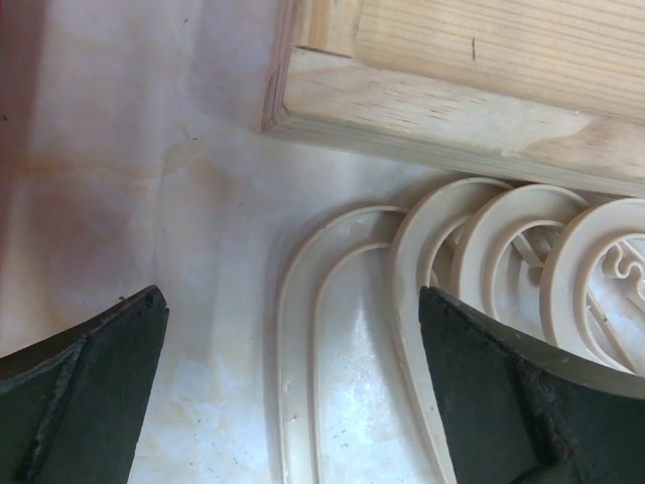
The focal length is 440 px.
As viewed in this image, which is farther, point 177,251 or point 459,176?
point 459,176

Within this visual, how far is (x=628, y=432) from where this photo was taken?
0.06 m

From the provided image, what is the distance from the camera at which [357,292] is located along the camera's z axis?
0.17 metres

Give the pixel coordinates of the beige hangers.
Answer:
[410,262]

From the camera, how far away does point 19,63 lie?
132 millimetres

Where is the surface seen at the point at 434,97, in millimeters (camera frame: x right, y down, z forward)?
(29, -37, 114)

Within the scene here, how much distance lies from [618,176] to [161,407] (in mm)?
169

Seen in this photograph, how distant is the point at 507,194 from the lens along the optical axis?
16.7cm

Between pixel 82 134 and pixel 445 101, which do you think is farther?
pixel 82 134

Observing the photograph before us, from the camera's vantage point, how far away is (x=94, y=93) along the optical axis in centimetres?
13.8

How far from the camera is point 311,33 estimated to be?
0.10m

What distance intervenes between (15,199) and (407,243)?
138 millimetres

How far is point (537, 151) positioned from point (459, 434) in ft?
0.26

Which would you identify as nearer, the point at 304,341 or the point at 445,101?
the point at 445,101

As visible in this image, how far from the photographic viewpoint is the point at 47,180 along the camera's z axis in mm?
138

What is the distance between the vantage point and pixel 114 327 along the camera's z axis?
0.342 ft

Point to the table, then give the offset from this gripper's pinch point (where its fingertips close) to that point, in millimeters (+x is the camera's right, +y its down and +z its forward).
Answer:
[220, 303], offset (-27, 3, 9)

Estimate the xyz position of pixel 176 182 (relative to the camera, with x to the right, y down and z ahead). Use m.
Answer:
(-0.051, -0.021, 0.149)

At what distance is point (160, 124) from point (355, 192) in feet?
0.24
